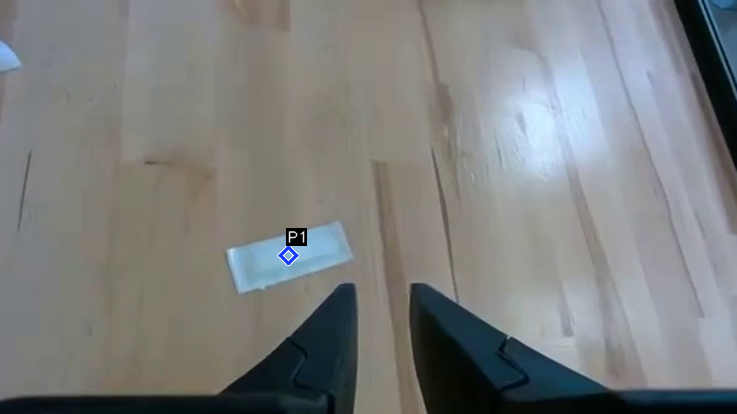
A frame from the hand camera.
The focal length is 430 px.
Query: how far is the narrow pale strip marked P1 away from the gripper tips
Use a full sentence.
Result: Measured at the fingertips, my distance to the narrow pale strip marked P1 is 11.4 cm.
